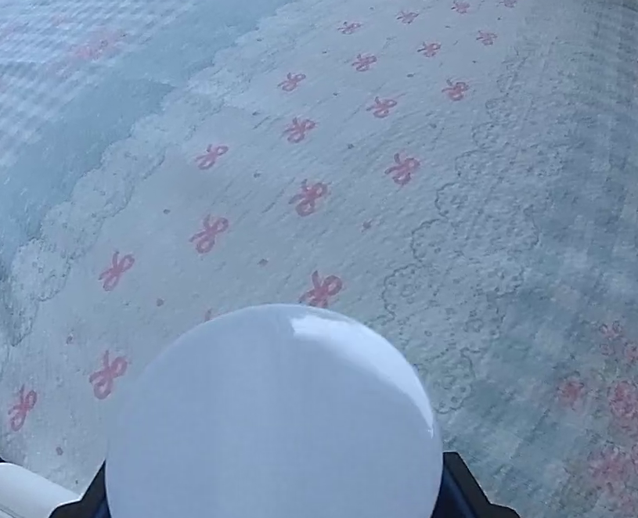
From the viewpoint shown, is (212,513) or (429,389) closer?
(212,513)

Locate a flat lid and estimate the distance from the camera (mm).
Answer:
[273, 477], 77 mm

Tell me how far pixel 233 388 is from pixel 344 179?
0.358 ft

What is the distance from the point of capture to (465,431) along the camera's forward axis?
12.2 centimetres

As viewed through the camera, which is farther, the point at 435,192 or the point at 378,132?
the point at 378,132

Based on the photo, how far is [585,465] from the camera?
111 millimetres

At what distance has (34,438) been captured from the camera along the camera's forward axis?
0.133 meters

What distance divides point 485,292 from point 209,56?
0.640ft

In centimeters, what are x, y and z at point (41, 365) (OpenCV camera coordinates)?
(-9.9, 3.5, 14.8)

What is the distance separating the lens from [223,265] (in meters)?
0.163

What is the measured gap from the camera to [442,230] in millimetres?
162

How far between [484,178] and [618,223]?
2.21 inches

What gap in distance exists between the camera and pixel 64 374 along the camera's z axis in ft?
0.476

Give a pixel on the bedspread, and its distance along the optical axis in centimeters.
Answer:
(437,152), 18.4 centimeters

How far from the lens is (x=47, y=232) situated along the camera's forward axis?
184 mm

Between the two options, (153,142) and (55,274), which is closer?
(55,274)

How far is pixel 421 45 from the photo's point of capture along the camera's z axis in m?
0.233

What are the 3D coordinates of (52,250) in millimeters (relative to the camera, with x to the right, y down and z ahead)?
(-110, -7, 178)

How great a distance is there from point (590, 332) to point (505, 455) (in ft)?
0.165
